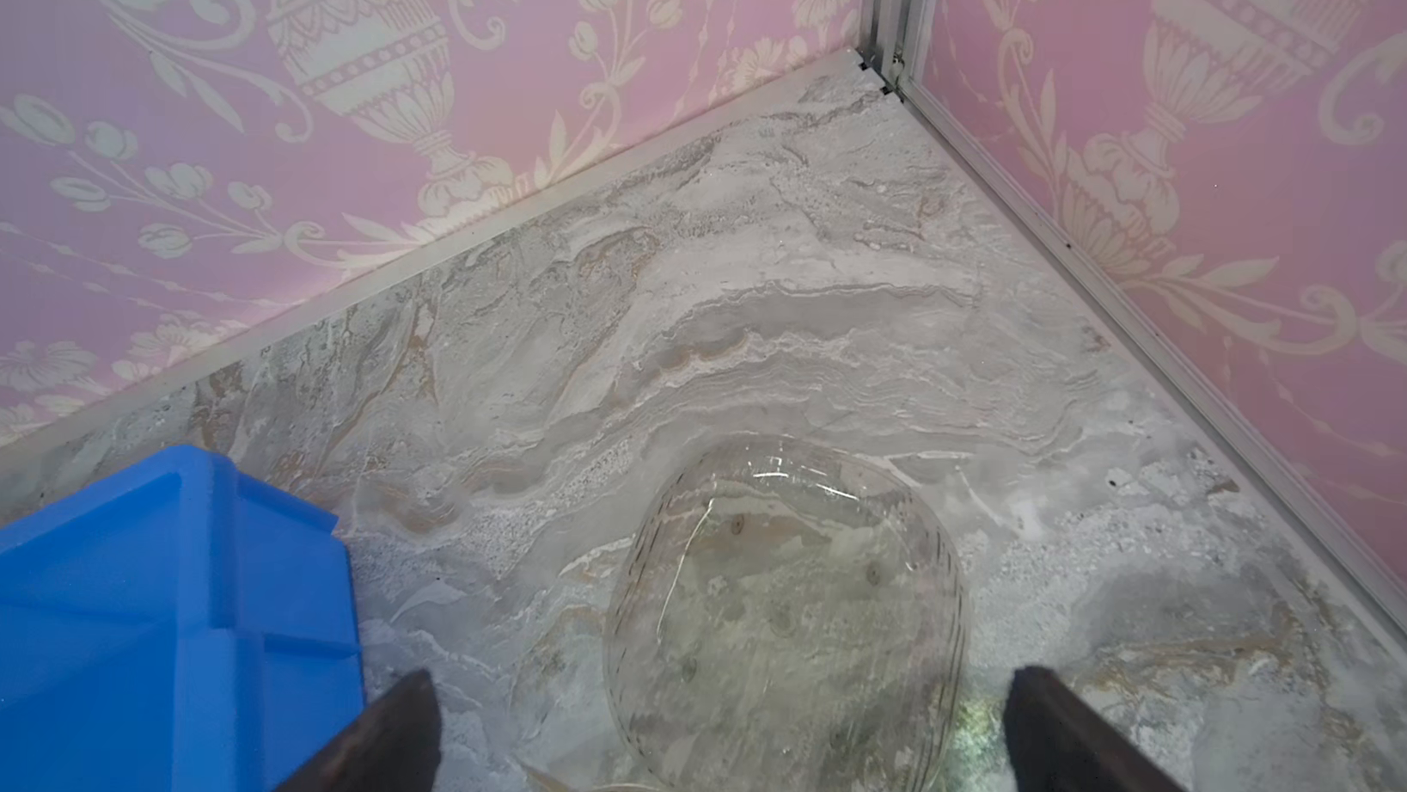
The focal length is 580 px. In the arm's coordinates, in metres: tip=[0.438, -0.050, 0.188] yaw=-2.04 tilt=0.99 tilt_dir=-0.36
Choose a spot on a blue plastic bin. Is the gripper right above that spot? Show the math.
Blue plastic bin: pixel (127, 651)
Spot straight below the gripper: (783, 713)
Error right in the picture ~ -0.325 m
Error up in the picture ~ 0.029 m
Picture right, in the arm's axes = (cos(yaw), sin(yaw)) = (cos(-2.04), sin(-2.04)) = (-0.452, -0.892)
Picture up, in the arm's axes = (-sin(yaw), cos(yaw)) = (0.892, -0.452)
Move = error right * picture right + error up * picture up = -0.325 * (-0.452, -0.892) + 0.029 * (0.892, -0.452) = (0.173, 0.277) m
Goal = tip + move = (0.438, -0.050) + (0.173, 0.277) = (0.611, 0.227) m
Length of the move = sqrt(0.173**2 + 0.277**2) = 0.327 m
Lined up (within 0.02 m)? 0.327 >= 0.02, so no
